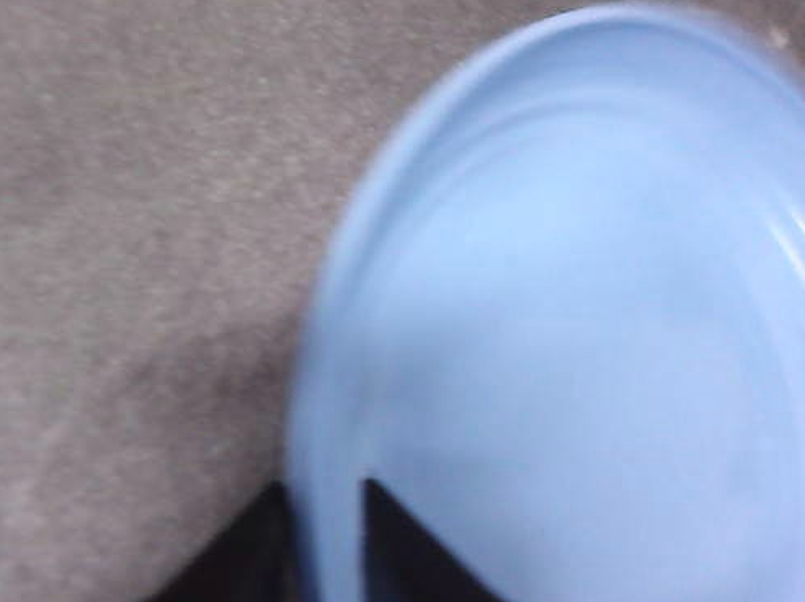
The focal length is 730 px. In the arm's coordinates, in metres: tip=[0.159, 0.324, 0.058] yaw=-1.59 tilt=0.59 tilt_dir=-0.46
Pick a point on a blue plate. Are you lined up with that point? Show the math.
Blue plate: pixel (567, 340)
Going straight down, the gripper lands at: (306, 501)
Gap right in the picture: about 0.058 m
Gap up in the picture: about 0.034 m
Picture right, in the arm's axes = (cos(yaw), sin(yaw)) = (cos(-1.59), sin(-1.59)) = (-0.019, -1.000)
Picture up, in the arm's axes = (-sin(yaw), cos(yaw)) = (1.000, -0.019)
Move = gap right * picture right + gap up * picture up = 0.058 * (-0.019, -1.000) + 0.034 * (1.000, -0.019) = (0.033, -0.059) m
New position = tip + move = (0.159, 0.324) + (0.033, -0.059) = (0.192, 0.265) m
Length of the move = sqrt(0.033^2 + (-0.059)^2) = 0.068 m
Lined up (within 0.02 m)? 0.068 >= 0.02, so no
